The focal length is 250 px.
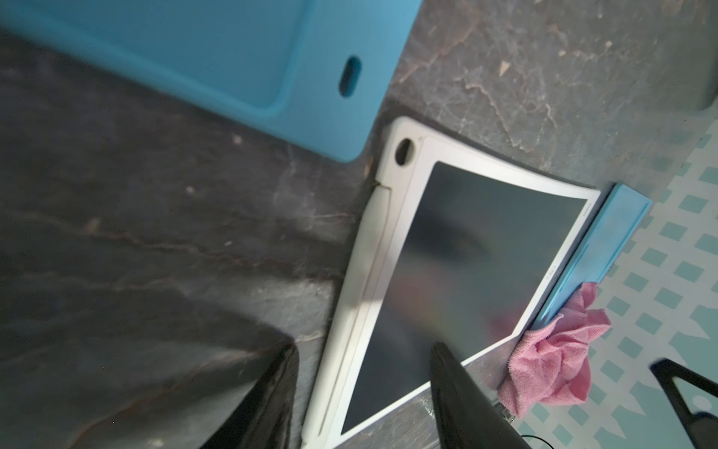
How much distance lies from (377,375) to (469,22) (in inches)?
4.98

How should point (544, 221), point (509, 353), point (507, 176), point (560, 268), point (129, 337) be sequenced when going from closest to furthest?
point (129, 337) → point (507, 176) → point (544, 221) → point (560, 268) → point (509, 353)

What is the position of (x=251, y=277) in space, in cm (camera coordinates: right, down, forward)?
(-3.1, 1.5, 7.1)

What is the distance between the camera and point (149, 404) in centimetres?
7.6

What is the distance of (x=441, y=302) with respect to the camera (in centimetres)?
11.7

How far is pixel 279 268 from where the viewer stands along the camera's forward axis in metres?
0.073

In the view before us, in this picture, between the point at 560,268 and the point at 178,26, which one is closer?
the point at 178,26

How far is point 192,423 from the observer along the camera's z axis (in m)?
0.084

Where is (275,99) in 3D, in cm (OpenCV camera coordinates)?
(-1.8, -2.4, 5.3)

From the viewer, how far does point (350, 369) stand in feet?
0.323

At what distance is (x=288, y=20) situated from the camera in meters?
0.048

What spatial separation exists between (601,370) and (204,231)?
0.722 metres

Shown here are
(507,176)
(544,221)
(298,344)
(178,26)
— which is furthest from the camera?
(544,221)

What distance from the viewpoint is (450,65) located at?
0.243 ft

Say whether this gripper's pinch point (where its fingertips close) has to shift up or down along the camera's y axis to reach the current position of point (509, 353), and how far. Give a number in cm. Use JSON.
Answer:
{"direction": "down", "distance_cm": 8.0}

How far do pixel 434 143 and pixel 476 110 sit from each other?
25 mm

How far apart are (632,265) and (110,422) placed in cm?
73.5

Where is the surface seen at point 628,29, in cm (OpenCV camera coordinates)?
(13.0, -8.7, 12.2)

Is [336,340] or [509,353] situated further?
[509,353]

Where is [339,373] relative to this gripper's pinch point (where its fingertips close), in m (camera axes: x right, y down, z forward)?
(-0.008, 0.005, 0.001)

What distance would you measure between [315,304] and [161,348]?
0.044 metres

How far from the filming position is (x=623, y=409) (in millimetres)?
459

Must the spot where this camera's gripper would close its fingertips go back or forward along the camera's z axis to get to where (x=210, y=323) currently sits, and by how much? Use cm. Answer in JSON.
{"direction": "back", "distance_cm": 2.3}

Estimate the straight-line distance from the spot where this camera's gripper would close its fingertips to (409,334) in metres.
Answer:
0.027

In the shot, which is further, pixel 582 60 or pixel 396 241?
pixel 582 60

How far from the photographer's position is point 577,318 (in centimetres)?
28.3

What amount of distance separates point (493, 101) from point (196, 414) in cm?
14.3
